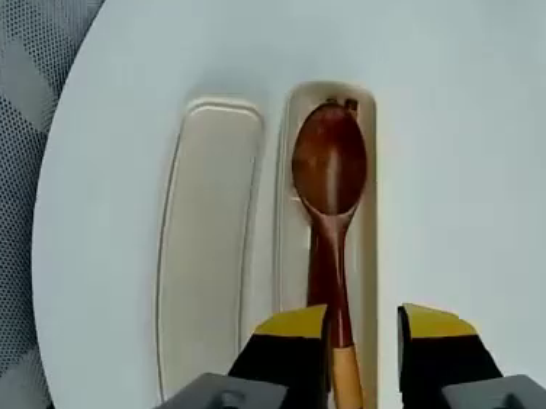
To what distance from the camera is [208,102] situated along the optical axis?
187mm

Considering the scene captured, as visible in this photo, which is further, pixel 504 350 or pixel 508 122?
pixel 508 122

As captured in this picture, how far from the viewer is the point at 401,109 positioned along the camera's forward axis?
0.185 metres

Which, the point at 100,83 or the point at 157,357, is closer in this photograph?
the point at 157,357

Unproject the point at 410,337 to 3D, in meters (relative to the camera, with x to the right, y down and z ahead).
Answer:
(0.040, 0.043, 0.083)

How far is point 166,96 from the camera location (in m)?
0.190

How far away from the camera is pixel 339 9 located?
0.199 meters

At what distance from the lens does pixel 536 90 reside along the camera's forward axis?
7.39 inches

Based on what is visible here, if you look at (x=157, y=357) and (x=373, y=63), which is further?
(x=373, y=63)

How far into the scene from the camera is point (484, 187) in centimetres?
17.6

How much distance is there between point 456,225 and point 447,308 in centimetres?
5.6

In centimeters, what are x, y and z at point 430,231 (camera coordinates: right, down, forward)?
(9.7, 1.9, 17.3)

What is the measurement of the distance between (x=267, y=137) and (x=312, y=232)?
63 mm

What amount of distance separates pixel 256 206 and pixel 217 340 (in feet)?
0.271

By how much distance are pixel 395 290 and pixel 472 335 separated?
0.097 m

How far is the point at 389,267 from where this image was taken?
17.1 centimetres

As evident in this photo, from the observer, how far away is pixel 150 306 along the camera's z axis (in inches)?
6.70

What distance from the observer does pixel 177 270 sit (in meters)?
0.173

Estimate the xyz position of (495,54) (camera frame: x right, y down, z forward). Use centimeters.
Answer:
(19.0, -13.3, 19.3)

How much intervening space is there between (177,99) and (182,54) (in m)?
0.037

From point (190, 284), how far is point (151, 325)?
0.039 meters
